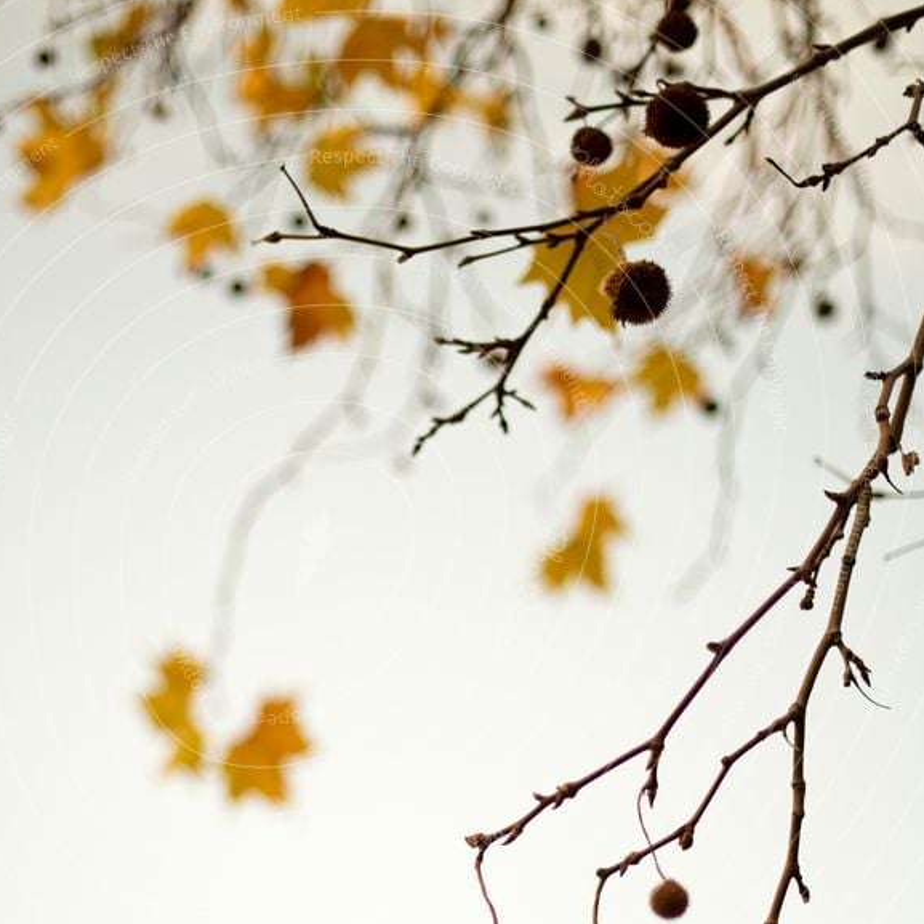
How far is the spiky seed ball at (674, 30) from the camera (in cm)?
93.8
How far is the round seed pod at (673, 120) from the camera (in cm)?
80.0
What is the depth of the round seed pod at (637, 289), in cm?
77.1
